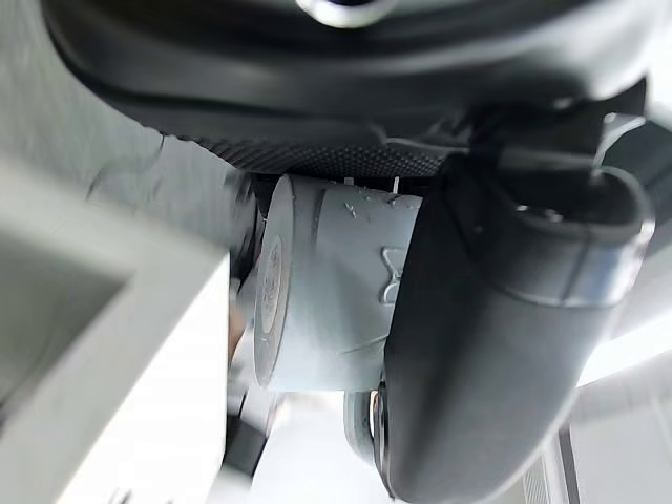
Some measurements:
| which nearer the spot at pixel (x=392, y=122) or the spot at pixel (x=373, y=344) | spot at pixel (x=392, y=122) |
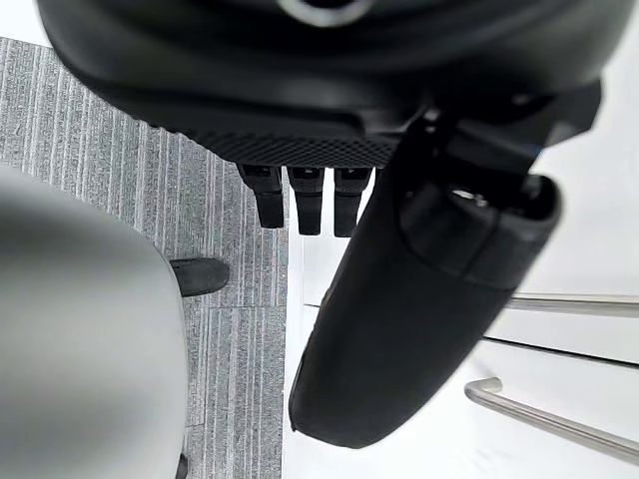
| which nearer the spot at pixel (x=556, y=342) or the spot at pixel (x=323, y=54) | spot at pixel (x=323, y=54) |
